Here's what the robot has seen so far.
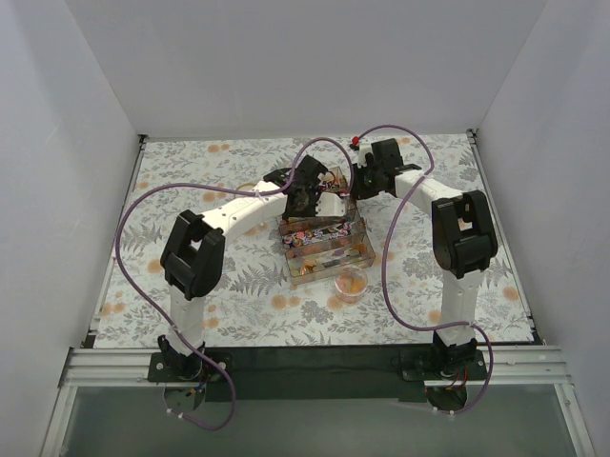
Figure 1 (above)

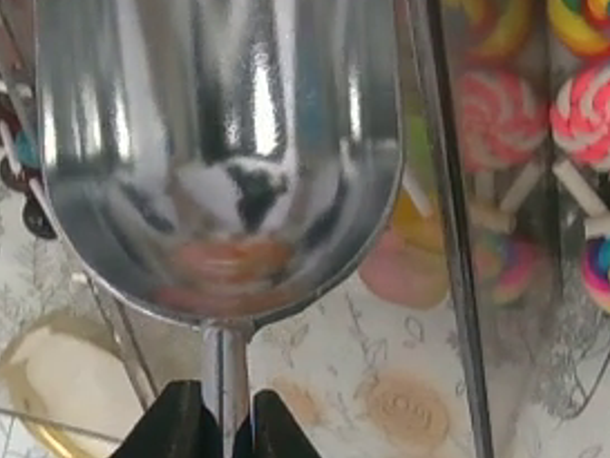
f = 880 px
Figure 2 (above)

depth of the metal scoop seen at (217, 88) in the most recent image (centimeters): 13.1
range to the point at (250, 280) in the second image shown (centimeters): 13.0
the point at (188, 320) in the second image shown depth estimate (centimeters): 12.9
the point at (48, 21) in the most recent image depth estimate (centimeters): 13.3
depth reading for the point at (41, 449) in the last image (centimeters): 37.3
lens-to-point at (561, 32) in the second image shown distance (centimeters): 17.3
